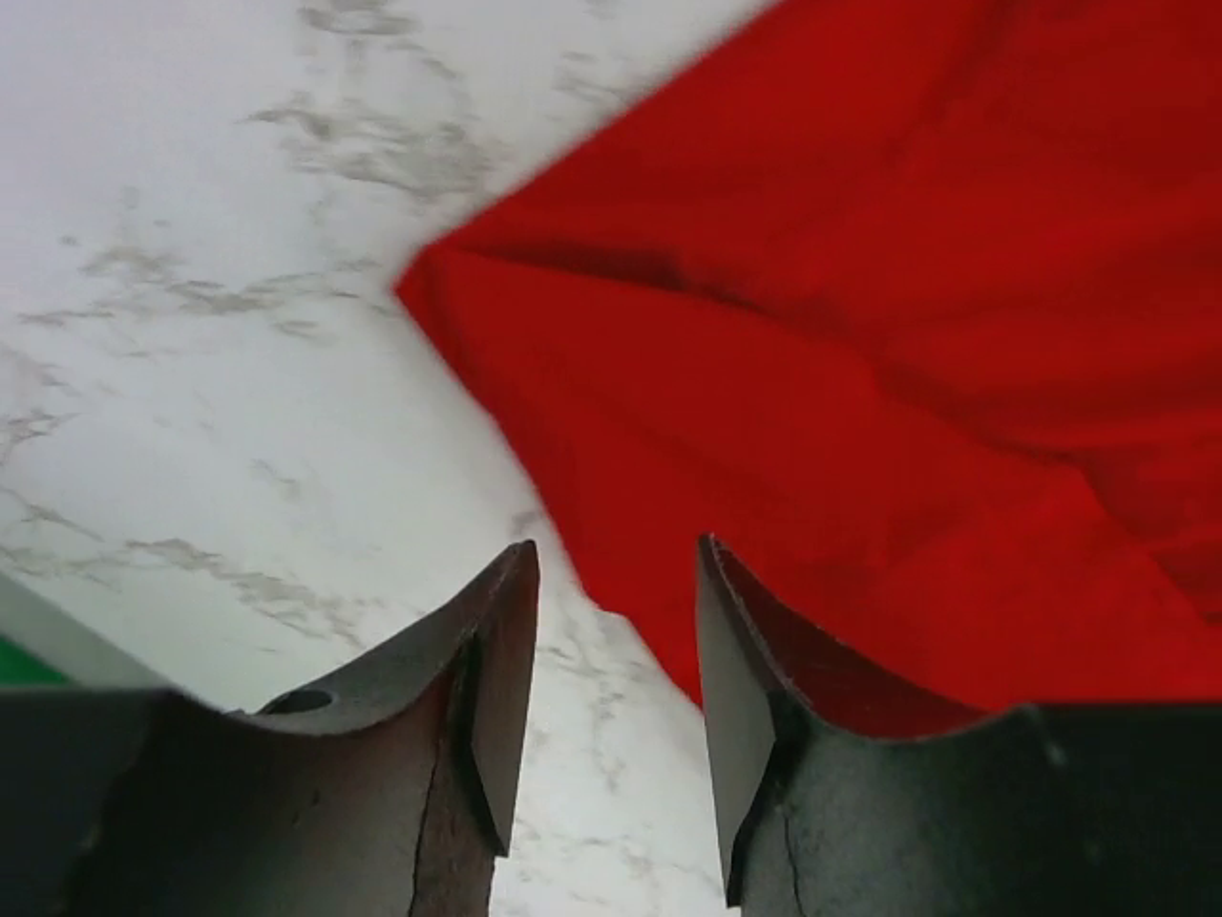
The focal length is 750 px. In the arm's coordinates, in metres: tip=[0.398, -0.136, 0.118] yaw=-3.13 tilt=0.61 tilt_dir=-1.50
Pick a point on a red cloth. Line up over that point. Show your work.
Red cloth: pixel (860, 344)
Spot straight below the gripper: (631, 433)
Offset right in the image ≈ 0.073 m
Offset up in the image ≈ 0.029 m
Image right, in the arm's axes = (cos(yaw), sin(yaw)) = (cos(-3.13), sin(-3.13)) = (-1.000, -0.012)
Image up, in the arm's axes = (-sin(yaw), cos(yaw)) = (0.012, -1.000)
Move = offset right × image right + offset up × image up = 0.073 × (-1.000, -0.012) + 0.029 × (0.012, -1.000) = (-0.073, -0.030) m
Target = tip + move = (0.398, -0.136) + (-0.073, -0.030) = (0.325, -0.166) m
Distance to move = √((-0.073)² + (-0.030)²) = 0.079 m
Already lined up (within 0.02 m)? 0.079 ≥ 0.02, so no
